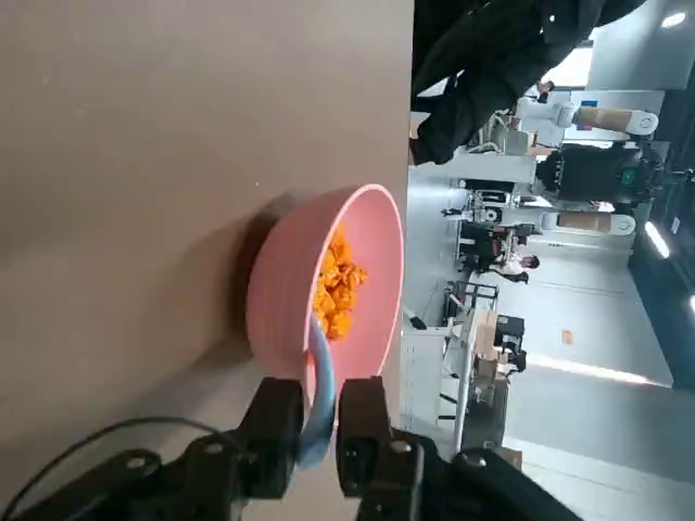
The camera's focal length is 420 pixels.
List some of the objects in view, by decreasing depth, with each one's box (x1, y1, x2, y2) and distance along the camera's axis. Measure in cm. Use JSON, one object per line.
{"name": "cardboard box", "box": [494, 447, 522, 470], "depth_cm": 273.2}
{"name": "white desk", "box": [401, 309, 480, 454], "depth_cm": 253.6}
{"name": "cardboard box", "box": [473, 312, 498, 360], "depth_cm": 241.8}
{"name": "white desk", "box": [431, 151, 536, 183], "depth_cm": 195.9}
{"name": "cardboard box", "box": [557, 211, 611, 233], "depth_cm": 189.5}
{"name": "orange food pieces", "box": [313, 227, 367, 340], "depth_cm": 29.0}
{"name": "pink bowl", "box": [247, 185, 404, 399], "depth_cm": 19.4}

